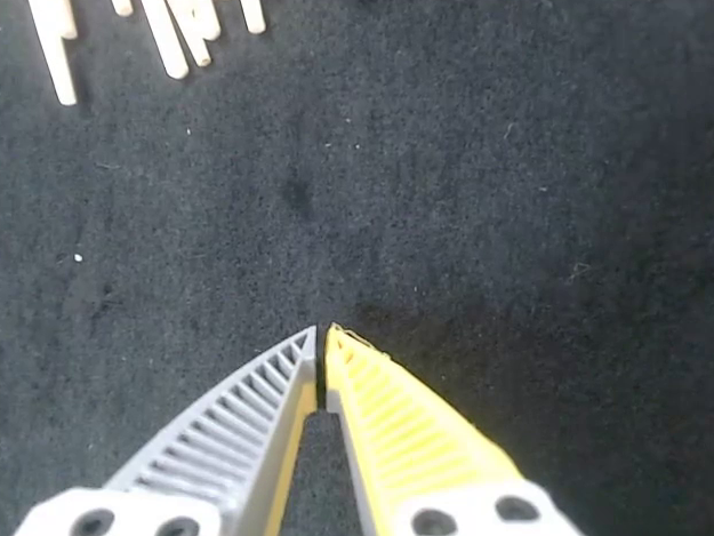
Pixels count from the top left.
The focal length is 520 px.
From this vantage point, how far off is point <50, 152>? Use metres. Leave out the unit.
0.166

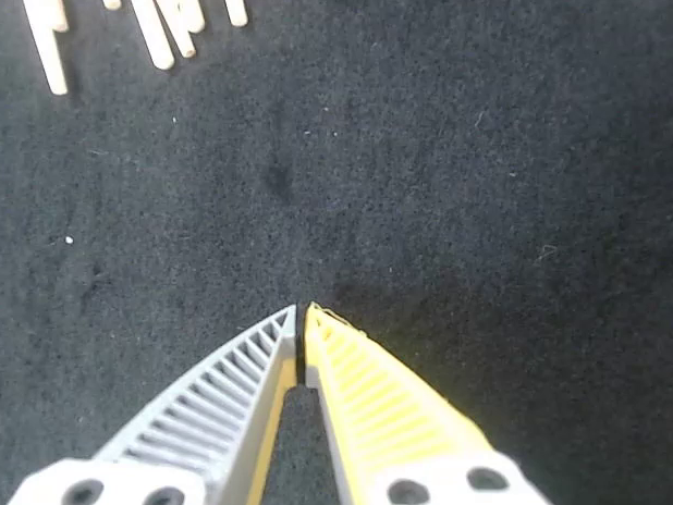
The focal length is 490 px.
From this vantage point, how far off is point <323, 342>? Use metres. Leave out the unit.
0.119

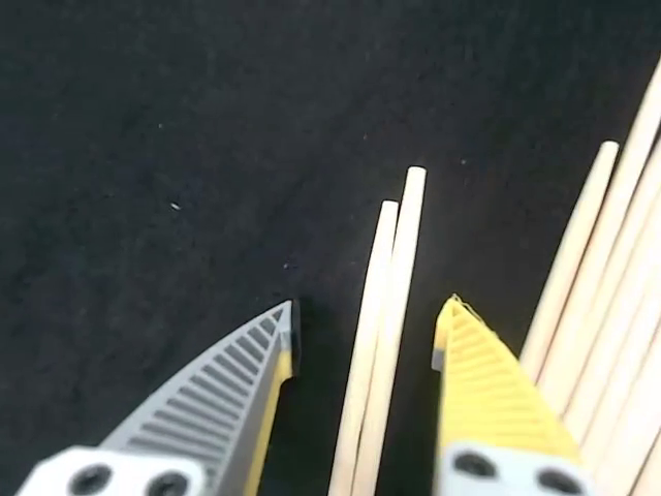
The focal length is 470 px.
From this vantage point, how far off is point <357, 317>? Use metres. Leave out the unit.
0.131

